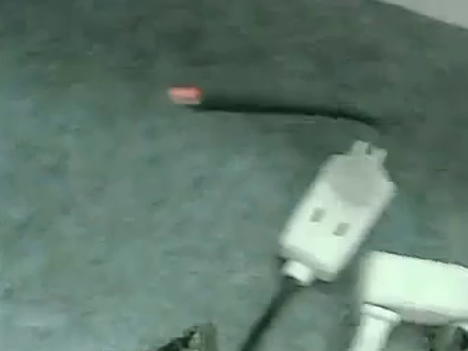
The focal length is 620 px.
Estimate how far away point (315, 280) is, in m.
0.27
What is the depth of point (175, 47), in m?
0.31
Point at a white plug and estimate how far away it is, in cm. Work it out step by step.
Location: (352, 190)
Edges: (295, 278), (378, 148)
Size in pixels = sqrt((378 - 295)**2 + (278 - 148)**2) = 154 px
Physical size ~ 6.3 cm
Distance from the camera = focal length * physical size / size in pixels = 620 * 6.3 / 154 = 25.4 cm
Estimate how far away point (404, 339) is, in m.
0.26
